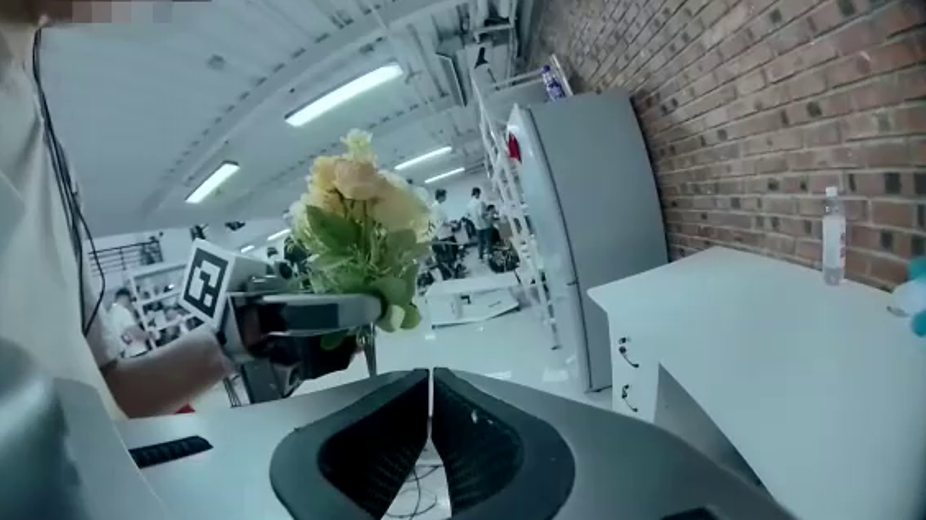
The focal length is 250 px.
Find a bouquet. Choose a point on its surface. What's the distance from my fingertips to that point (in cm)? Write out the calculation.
Where the fingertips would meet: pixel (414, 367), depth: about 10.7 cm
Bouquet: pixel (362, 228), depth: about 18.5 cm
Ahead = object depth - fingertip depth = 18.5 - 10.7 = 7.8 cm
Right of the fingertips: about -4.5 cm
Down from the fingertips: about -7.0 cm
Straight-line distance = sqrt(ahead^2 + right^2 + down^2) = sqrt(7.8^2 + (-4.5)^2 + (-7.0)^2) = 11.4 cm
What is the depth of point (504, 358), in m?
1.751
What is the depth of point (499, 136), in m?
1.494
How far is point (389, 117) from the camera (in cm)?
339.3
